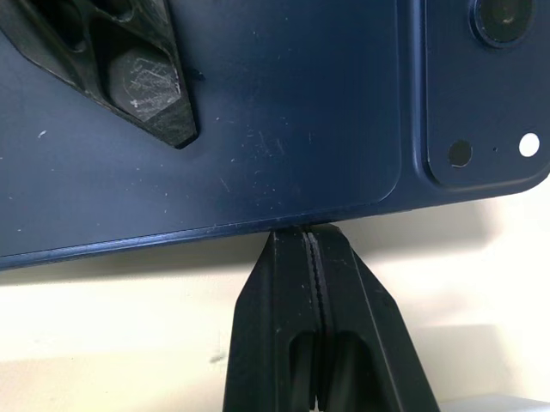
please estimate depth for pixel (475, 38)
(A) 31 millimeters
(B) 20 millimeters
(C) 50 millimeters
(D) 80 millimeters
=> D
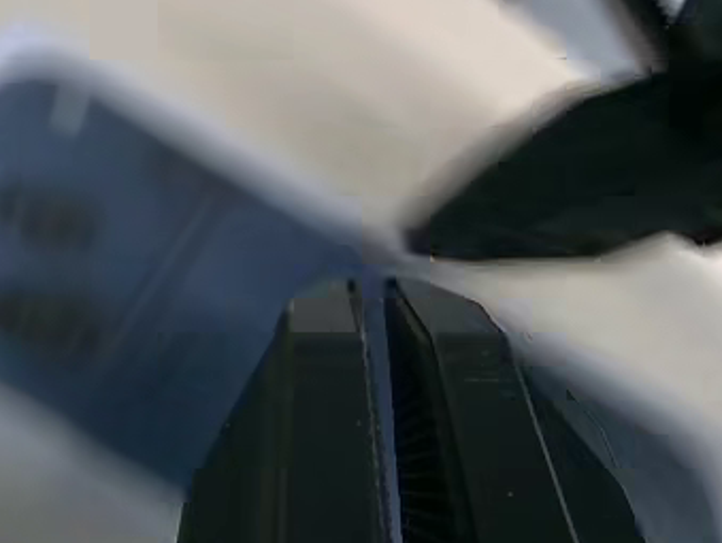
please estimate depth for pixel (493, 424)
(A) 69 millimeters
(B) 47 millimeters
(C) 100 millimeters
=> A
